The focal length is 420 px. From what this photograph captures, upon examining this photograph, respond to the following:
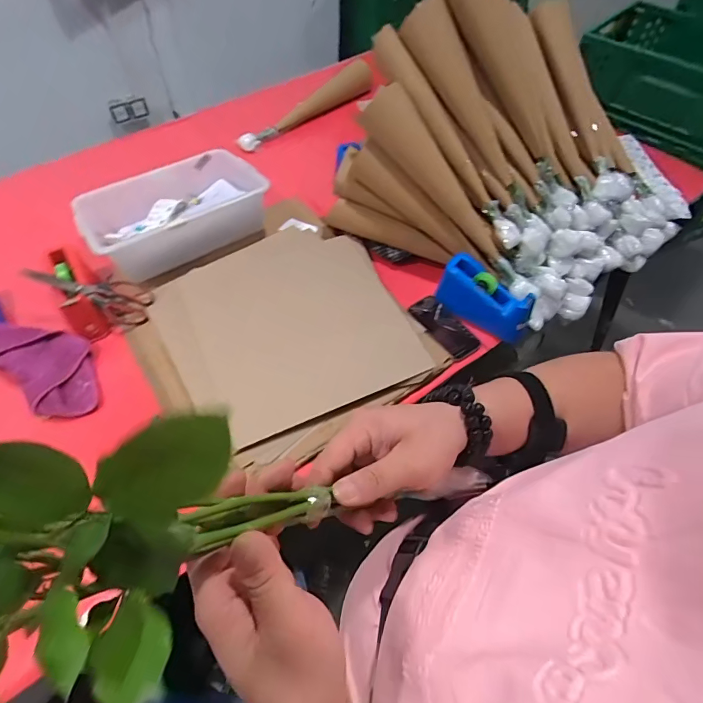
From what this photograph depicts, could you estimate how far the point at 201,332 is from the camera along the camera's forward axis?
38.28 inches

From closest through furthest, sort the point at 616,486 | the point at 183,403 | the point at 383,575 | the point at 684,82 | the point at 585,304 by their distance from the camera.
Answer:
the point at 616,486 → the point at 383,575 → the point at 183,403 → the point at 585,304 → the point at 684,82

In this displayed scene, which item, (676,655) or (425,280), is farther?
(425,280)

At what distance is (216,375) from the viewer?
1.009 m

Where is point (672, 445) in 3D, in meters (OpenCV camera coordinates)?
(0.194, 0.057, 0.265)

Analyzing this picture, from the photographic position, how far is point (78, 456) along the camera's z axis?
771 millimetres

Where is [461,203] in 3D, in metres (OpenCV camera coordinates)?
(0.244, -0.329, 0.951)

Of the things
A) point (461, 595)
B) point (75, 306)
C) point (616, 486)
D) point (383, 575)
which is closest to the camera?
point (616, 486)

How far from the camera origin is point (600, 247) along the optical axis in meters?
1.030

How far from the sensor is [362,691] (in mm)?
349

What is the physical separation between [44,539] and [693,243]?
287.5cm

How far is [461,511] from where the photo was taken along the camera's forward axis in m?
0.353

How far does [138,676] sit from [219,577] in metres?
0.104

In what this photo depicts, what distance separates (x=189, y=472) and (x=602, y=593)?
0.225 meters

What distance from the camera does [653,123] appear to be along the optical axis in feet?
4.775

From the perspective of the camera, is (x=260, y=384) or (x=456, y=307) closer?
(x=456, y=307)

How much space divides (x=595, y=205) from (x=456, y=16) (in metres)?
0.544

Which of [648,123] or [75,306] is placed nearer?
[75,306]

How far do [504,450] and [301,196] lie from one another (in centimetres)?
137.6

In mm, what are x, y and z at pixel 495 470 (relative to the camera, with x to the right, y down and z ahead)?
(131, 109, 394)

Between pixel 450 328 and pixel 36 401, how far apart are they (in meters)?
0.842

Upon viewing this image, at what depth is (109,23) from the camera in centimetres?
184.6

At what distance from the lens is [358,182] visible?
3.239ft
